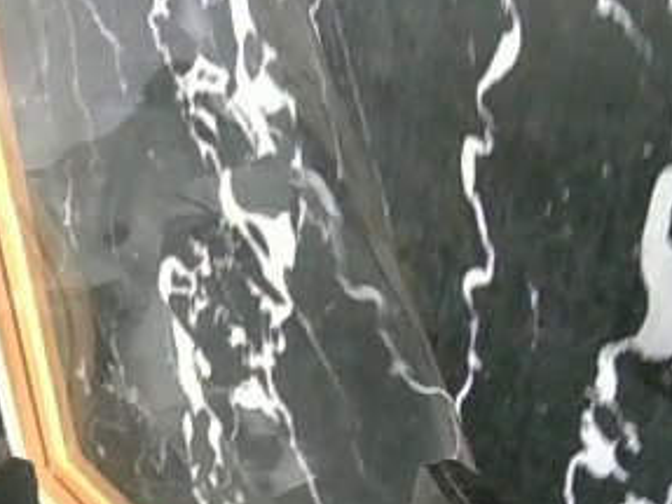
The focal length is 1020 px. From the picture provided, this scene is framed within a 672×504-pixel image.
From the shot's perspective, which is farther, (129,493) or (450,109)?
(129,493)

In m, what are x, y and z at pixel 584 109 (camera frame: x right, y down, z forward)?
(0.036, -0.020, 0.153)

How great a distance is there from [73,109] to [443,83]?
14.2cm

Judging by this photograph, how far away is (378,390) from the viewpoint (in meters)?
0.219

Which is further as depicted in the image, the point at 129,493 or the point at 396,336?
the point at 129,493

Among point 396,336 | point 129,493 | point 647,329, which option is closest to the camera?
point 647,329

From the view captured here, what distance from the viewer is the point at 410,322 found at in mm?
202

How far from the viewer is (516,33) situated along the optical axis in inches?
6.20

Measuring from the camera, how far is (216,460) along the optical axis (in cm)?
29.5

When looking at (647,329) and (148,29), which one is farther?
(148,29)

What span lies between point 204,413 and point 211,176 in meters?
0.082

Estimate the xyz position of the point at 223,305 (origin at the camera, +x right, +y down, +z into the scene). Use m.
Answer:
(-0.029, 0.014, 0.258)

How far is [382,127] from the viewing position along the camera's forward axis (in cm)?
18.7

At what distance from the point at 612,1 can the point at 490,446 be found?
88 mm

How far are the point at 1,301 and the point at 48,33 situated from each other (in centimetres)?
11.0

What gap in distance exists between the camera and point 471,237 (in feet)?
0.591

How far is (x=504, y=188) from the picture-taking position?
6.68 inches

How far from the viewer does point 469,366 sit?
192 mm

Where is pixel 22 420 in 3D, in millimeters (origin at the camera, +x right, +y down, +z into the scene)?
(-119, 64, 373)

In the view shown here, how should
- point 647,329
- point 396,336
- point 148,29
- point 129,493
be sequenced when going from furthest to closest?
point 129,493 → point 148,29 → point 396,336 → point 647,329

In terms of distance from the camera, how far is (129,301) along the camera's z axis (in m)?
0.301

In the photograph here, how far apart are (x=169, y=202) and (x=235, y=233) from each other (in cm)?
2.8

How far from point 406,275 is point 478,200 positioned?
0.090ft
